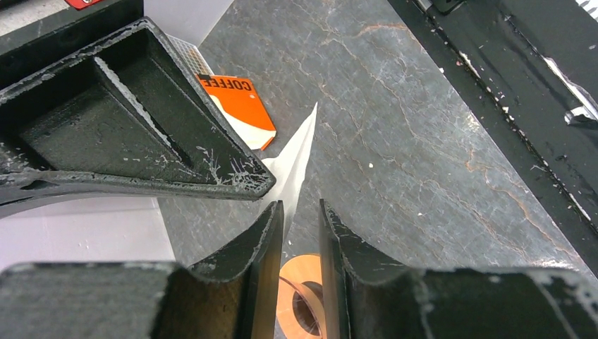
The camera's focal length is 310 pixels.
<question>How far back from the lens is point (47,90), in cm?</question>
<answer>9.5 cm.</answer>
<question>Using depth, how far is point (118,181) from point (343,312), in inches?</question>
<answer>3.4 in.</answer>
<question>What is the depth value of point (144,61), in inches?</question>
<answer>4.7 in.</answer>
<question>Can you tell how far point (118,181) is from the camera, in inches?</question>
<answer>4.1 in.</answer>
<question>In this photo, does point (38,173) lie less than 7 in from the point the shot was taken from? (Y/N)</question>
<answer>Y.</answer>
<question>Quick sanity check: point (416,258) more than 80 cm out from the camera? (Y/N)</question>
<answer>N.</answer>
